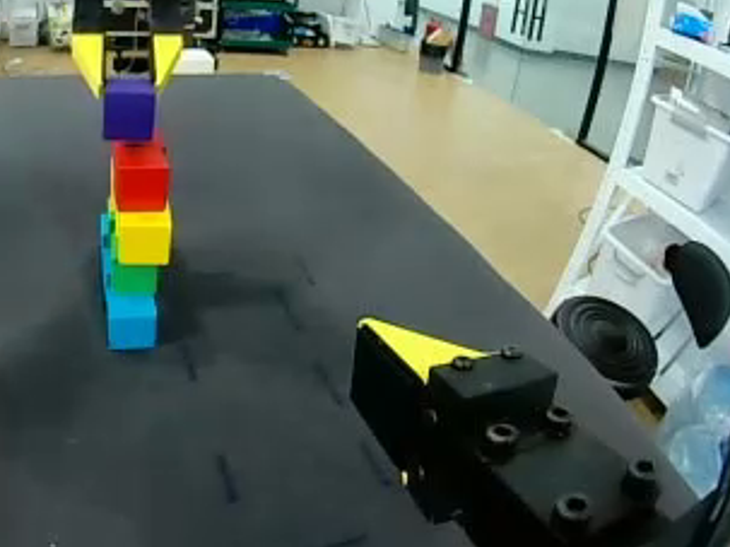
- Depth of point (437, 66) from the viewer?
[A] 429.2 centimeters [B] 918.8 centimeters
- A
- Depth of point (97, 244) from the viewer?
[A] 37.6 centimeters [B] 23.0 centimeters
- A
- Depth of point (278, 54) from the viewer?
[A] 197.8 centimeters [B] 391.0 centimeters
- B
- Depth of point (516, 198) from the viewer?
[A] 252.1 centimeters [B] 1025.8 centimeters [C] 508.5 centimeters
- A
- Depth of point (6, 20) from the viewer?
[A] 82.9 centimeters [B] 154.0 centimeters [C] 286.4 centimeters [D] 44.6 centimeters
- C
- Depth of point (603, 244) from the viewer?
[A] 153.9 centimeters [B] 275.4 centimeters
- A
